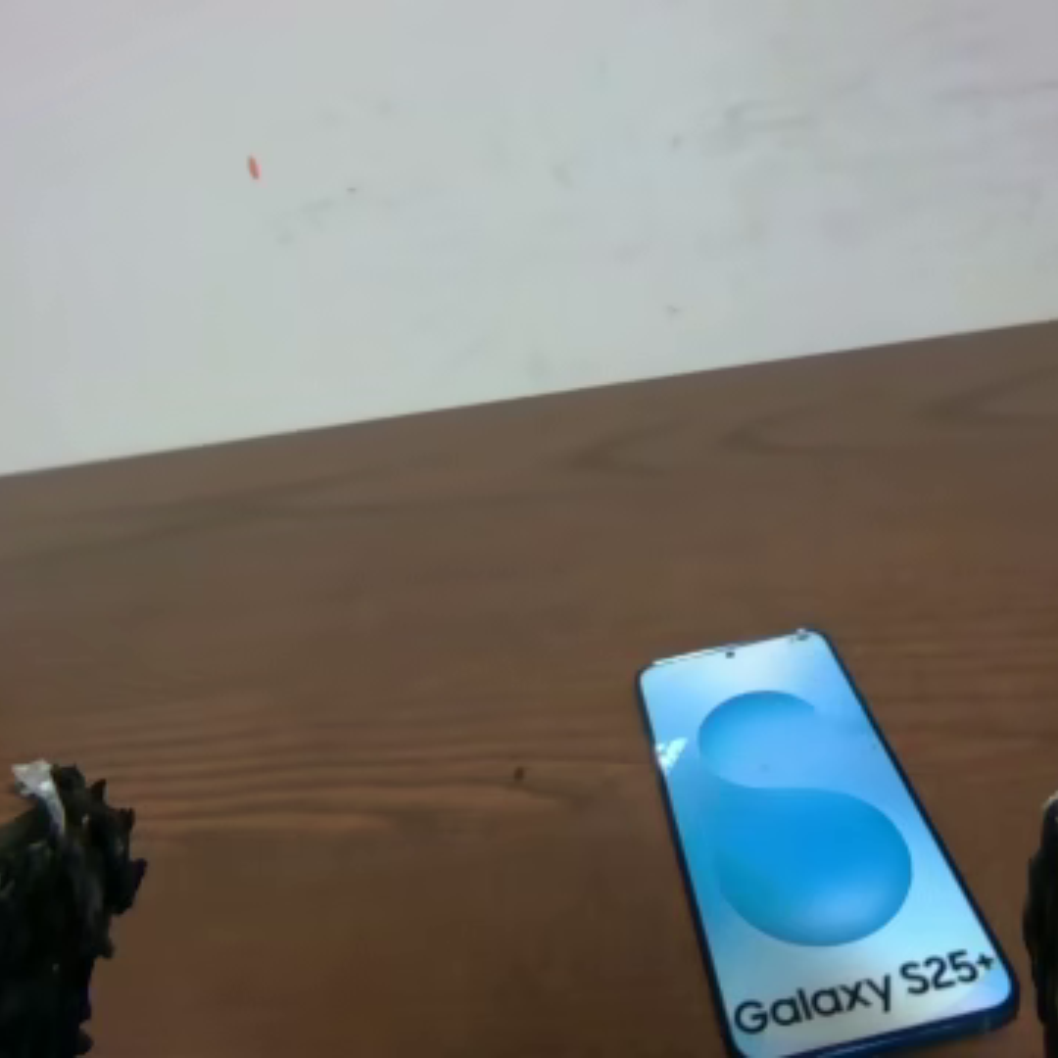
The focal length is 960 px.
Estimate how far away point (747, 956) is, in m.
0.26
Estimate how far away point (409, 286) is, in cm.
59.0
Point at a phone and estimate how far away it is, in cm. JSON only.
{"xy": [856, 965], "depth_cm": 25.0}
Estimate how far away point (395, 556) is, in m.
0.48
